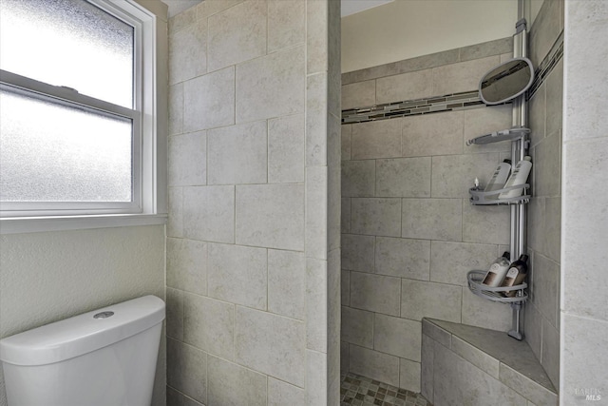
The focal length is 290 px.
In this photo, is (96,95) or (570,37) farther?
(96,95)

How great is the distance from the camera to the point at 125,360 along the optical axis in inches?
39.6

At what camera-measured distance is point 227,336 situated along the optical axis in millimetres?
1190

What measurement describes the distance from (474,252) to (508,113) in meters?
0.77

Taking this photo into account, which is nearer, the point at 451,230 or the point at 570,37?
the point at 570,37

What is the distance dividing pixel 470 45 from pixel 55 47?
1996 mm

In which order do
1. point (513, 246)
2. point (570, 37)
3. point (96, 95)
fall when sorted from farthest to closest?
point (513, 246) > point (96, 95) > point (570, 37)

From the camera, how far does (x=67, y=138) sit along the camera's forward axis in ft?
3.68

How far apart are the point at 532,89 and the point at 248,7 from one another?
1.39 meters

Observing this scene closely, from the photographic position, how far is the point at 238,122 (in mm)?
1152

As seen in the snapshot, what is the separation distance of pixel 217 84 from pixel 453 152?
1334 millimetres

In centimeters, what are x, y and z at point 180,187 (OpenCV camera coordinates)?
(-57, -7, 133)

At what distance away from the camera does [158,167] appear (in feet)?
4.41

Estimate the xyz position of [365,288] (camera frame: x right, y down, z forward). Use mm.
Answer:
(412, 574, 1920)

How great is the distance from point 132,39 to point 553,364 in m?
2.28

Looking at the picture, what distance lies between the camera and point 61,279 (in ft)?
3.43

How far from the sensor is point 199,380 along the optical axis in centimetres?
129

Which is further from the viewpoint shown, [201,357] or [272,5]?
[201,357]

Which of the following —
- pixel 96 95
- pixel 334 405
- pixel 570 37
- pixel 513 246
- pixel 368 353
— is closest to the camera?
pixel 570 37

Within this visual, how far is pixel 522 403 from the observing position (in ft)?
3.96

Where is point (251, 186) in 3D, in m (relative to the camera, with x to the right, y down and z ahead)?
(-0.21, -0.06, 1.12)

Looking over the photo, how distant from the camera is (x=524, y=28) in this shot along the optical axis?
1.45 m

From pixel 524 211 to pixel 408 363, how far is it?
112cm
